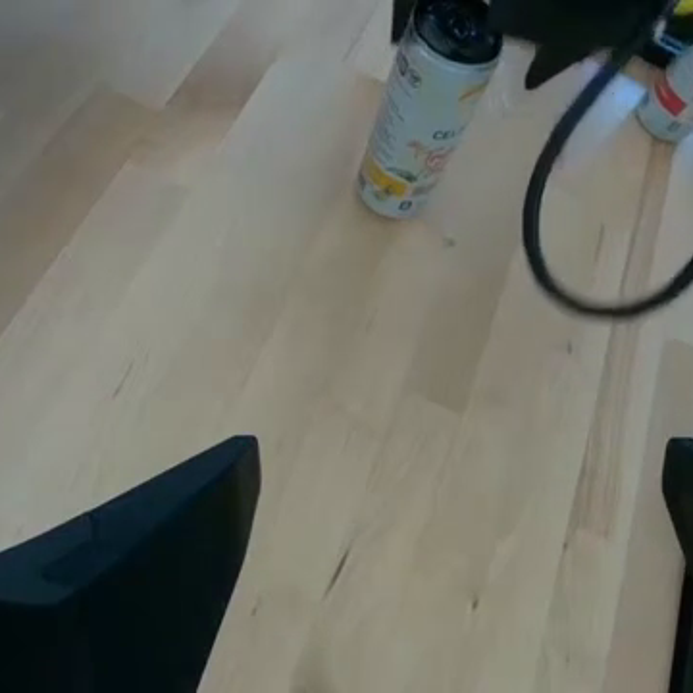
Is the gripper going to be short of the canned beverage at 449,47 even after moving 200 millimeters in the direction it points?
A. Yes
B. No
A
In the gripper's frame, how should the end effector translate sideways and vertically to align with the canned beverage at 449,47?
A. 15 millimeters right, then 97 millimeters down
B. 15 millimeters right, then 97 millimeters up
B
